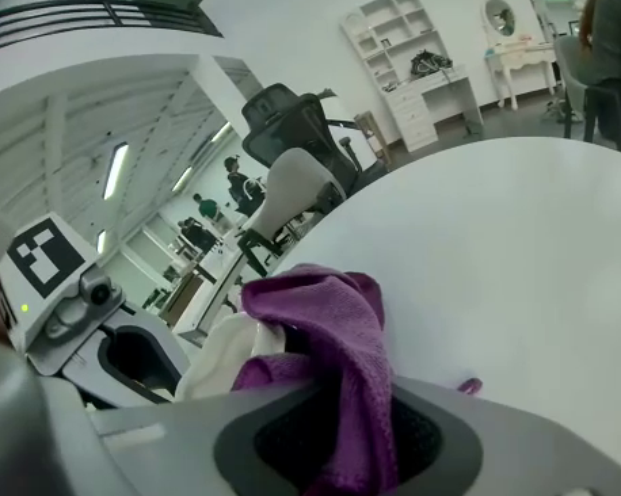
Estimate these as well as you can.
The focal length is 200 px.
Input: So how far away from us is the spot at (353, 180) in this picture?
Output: 140 centimeters.
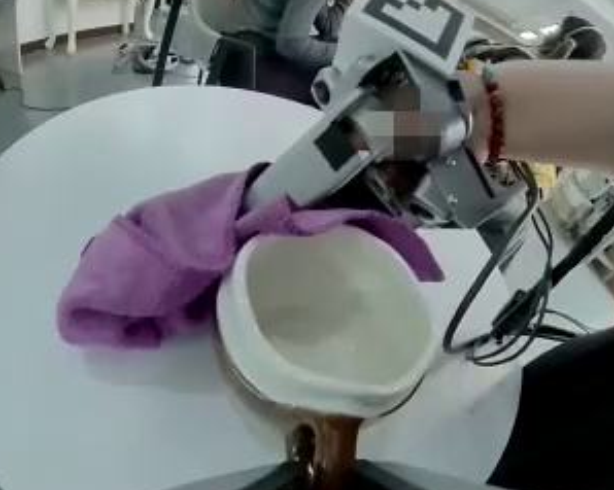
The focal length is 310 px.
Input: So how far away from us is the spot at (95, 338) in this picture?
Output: 14 centimeters.
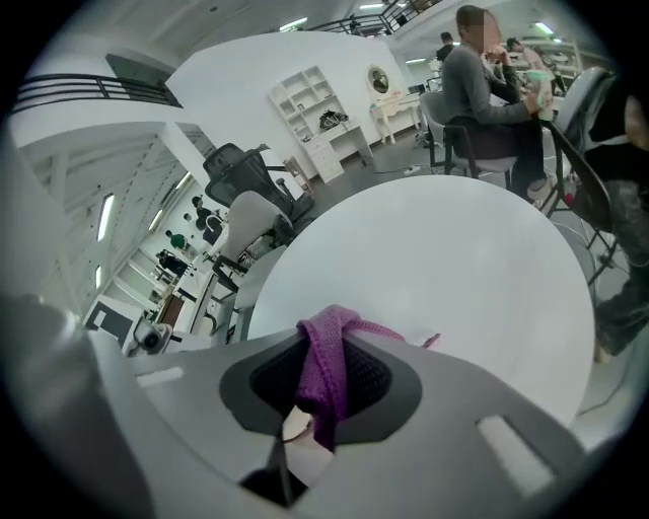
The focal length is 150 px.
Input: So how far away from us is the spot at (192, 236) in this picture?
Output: 381 centimeters.
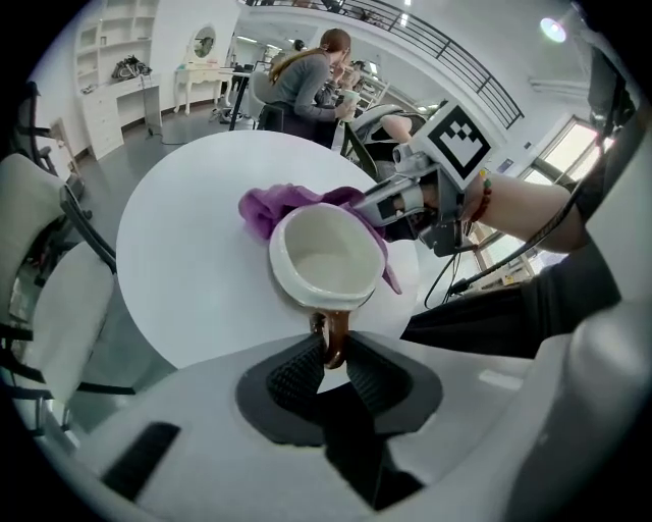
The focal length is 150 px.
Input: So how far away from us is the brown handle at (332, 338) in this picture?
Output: 10 centimeters.
